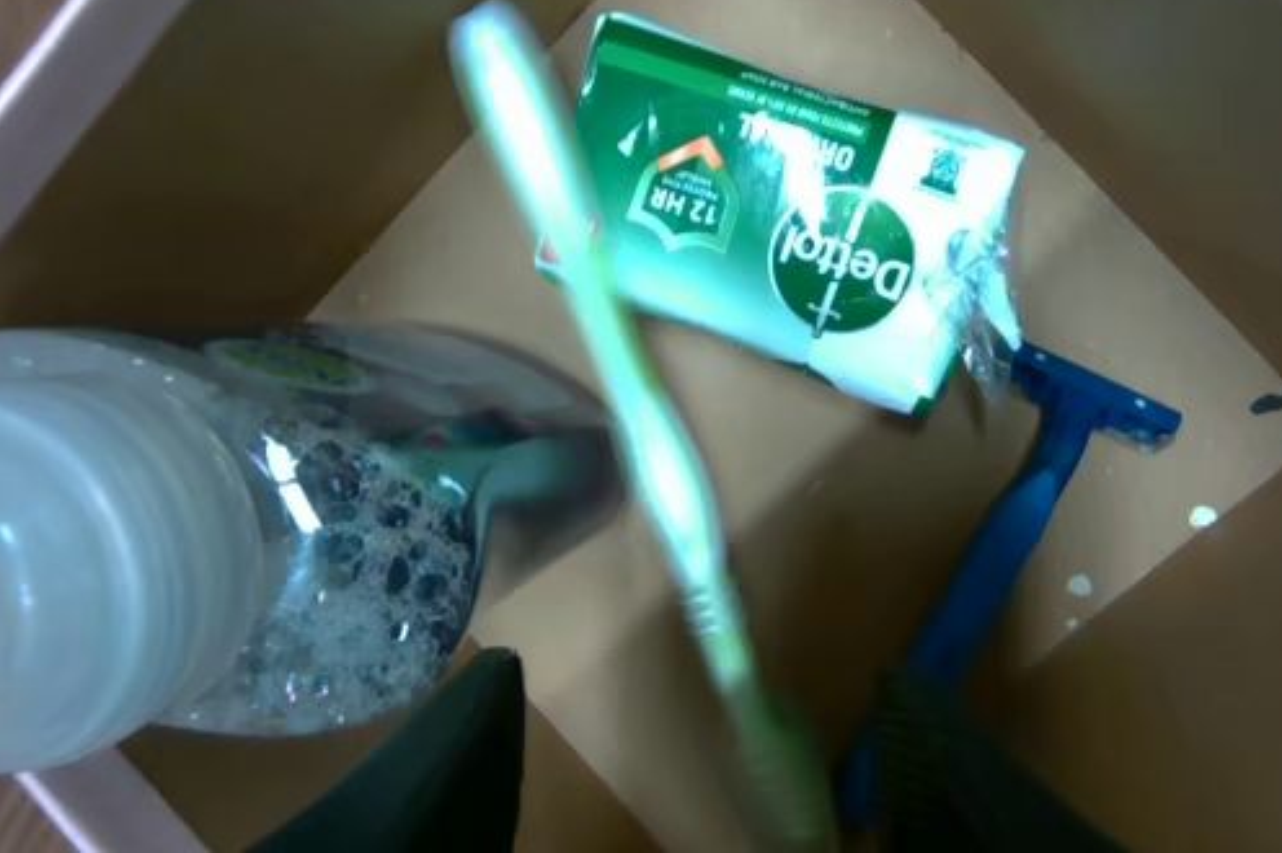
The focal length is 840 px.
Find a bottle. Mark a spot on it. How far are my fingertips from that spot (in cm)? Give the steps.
Where the fingertips would meet: at (694, 687), depth ≈ 9.5 cm
Bottle: at (202, 518), depth ≈ 9.1 cm
Ahead = object depth - fingertip depth = 9.1 - 9.5 = -0.4 cm
Right of the fingertips ≈ -5.4 cm
Down from the fingertips ≈ -2.0 cm
Total distance = sqrt(ahead^2 + right^2 + down^2) = sqrt((-0.4)^2 + (-5.4)^2 + (-2.0)^2) = 5.8 cm
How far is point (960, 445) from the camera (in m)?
0.188
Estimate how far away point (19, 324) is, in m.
0.134
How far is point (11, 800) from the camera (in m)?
0.243
